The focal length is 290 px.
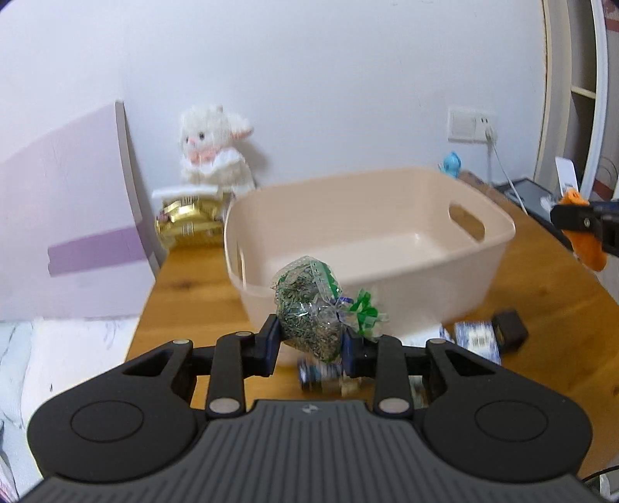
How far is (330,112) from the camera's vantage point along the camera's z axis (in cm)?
58.1

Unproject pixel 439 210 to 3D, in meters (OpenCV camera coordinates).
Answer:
(0.184, -0.060, 0.383)

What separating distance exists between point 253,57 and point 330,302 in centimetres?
56.9

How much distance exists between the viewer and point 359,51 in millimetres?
507

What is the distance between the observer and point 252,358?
0.100 metres

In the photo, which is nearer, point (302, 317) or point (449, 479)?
point (449, 479)

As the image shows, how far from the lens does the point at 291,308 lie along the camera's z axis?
13.3 cm

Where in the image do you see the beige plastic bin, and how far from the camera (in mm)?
(371, 247), 420 mm

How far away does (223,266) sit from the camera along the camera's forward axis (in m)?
0.424

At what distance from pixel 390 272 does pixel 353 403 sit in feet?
0.504

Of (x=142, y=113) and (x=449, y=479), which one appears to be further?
(x=142, y=113)

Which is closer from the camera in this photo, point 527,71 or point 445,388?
point 445,388

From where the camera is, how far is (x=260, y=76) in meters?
0.517

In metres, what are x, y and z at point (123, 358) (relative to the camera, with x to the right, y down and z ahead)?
(-0.448, 0.253, 0.553)

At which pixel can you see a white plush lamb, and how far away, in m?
(212,147), 0.491 m

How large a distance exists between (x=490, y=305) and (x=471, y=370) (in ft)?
0.954

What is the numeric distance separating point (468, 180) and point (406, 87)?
27.3 cm

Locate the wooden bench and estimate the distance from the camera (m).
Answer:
[186,305], 0.358 m

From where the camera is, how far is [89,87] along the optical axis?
43.9 cm

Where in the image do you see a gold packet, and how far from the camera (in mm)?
[190, 223], 452 mm

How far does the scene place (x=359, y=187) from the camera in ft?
1.251
